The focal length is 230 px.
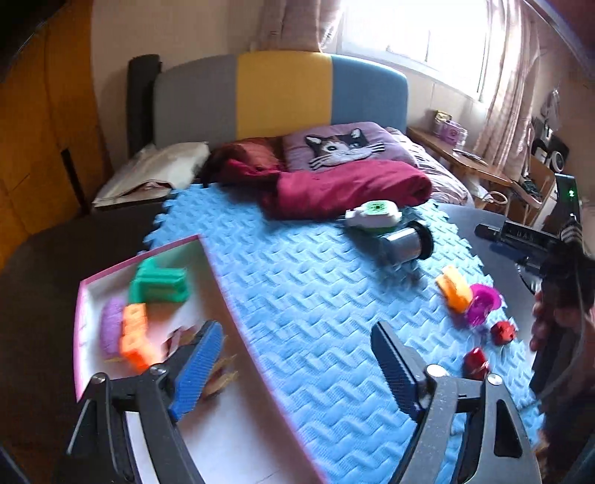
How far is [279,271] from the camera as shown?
27.5 centimetres

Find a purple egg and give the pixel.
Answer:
(109, 327)

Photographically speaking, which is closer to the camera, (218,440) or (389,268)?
(218,440)

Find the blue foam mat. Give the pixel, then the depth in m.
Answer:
[297,268], 0.280 m

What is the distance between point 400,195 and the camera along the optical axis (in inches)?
14.11

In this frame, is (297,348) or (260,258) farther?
(260,258)

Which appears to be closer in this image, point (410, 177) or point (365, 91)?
point (410, 177)

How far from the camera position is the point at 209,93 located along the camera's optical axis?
679 millimetres

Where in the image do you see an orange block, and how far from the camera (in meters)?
[135,338], 0.157 meters

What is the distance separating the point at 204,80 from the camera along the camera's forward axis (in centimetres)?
64.7

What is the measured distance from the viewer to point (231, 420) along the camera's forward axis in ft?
0.502

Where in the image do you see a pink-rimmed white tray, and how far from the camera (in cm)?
(112, 271), 22.2 cm

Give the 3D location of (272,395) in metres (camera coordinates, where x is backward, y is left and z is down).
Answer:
(-0.148, 0.017, 0.101)

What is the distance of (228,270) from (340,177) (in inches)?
10.02

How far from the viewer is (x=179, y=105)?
684mm

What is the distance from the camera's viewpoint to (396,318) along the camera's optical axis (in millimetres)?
236

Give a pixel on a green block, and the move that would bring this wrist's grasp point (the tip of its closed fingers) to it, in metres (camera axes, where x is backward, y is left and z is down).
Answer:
(159, 285), offset (-0.078, 0.142, -0.008)

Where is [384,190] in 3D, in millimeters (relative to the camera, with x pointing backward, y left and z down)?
(-349, -149, -117)

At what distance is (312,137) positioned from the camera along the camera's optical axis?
2.382 ft

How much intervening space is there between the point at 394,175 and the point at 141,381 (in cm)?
43.5

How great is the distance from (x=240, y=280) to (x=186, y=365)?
0.191m

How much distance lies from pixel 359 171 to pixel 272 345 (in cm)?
34.1
